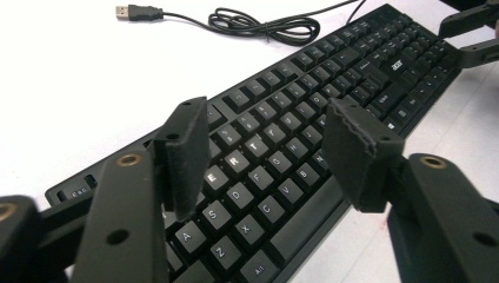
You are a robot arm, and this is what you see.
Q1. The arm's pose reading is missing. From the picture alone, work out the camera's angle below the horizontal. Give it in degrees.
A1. about 55 deg

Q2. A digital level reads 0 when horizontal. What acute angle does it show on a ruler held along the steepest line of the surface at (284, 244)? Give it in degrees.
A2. about 5 deg

